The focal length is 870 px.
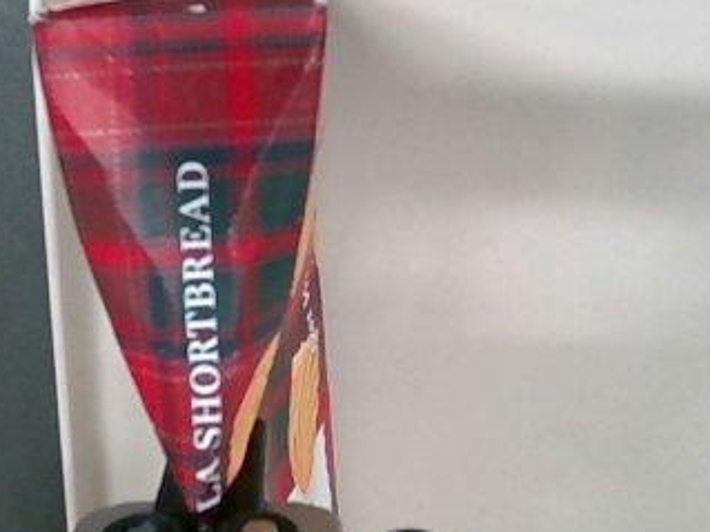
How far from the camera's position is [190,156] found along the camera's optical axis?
0.379 ft

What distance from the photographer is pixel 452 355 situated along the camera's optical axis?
9.85 inches

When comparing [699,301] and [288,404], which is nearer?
[288,404]

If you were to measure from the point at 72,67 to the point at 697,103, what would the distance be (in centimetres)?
18.0

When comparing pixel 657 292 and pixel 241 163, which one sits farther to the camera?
pixel 657 292

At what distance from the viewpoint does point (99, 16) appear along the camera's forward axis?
0.111m

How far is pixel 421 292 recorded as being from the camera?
0.800ft

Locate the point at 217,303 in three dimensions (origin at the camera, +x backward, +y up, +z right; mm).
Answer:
(-121, -5, -20)

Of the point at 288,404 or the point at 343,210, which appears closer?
the point at 288,404

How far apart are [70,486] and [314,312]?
0.086 meters

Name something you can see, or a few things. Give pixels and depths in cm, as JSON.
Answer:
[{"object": "red cookie box", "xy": [208, 241], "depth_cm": 11.9}, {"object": "cream-white tray", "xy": [628, 196], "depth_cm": 24.2}]

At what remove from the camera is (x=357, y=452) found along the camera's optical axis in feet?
0.838

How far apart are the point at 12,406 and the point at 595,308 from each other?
0.167 meters

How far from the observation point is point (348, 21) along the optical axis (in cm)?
21.9

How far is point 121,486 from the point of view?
0.252m

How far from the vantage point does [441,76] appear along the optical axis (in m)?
0.226

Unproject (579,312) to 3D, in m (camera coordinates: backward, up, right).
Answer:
(-0.251, -0.013, 0.062)
